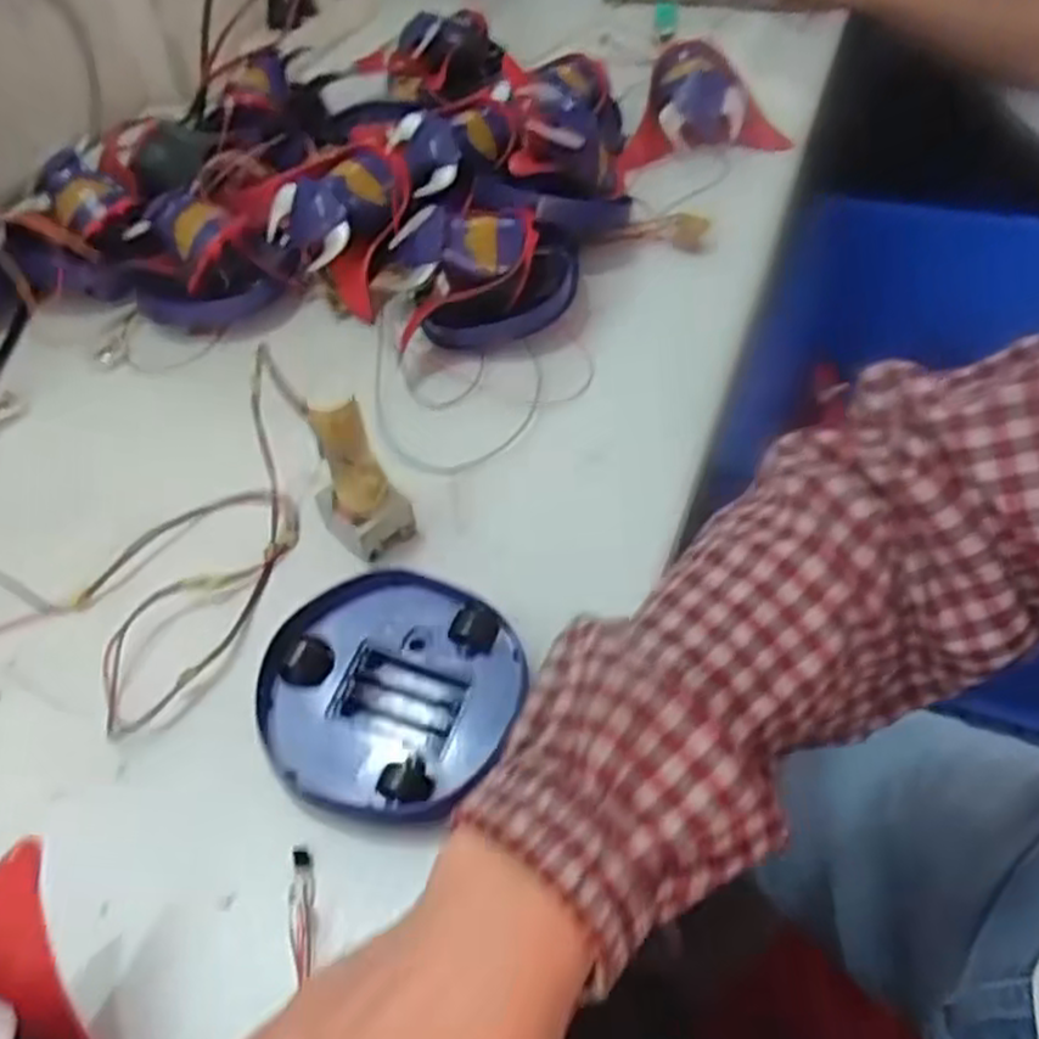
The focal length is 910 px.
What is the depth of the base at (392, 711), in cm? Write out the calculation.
Edge pixels: (256, 688), (528, 688)
True size ≈ 11.6 cm
Apparent size = 528 − 256 = 272 px
Depth = focal length × true size ÷ apparent size = 910 × 11.6 ÷ 272 = 38.8 cm
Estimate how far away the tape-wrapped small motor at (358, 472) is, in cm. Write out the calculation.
Edge pixels: (310, 405), (387, 551)
True size ≈ 8.0 cm
Apparent size = √((387 − 310)² + (551 − 405)²) = 165 px
Depth = focal length × true size ÷ apparent size = 910 × 8.0 ÷ 165 = 44.1 cm
